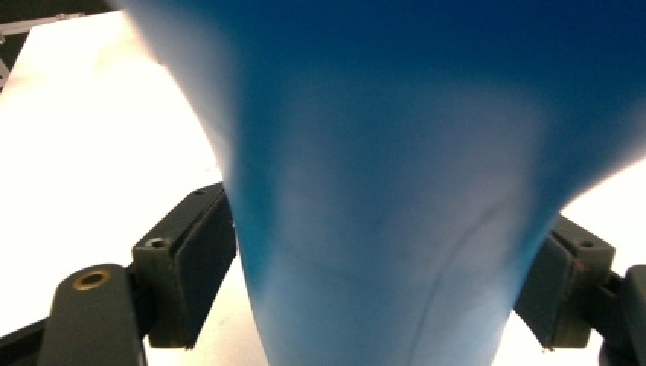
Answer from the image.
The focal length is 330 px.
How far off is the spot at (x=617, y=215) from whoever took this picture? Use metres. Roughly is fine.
about 0.18 metres

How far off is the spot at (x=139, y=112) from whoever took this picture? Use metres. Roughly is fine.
about 0.27 metres

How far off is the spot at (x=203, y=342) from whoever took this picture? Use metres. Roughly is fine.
about 0.14 metres

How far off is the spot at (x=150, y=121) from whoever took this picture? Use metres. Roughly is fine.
about 0.26 metres

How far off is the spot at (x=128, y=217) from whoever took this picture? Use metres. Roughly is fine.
about 0.19 metres

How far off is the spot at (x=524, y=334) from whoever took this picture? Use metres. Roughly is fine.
about 0.14 metres

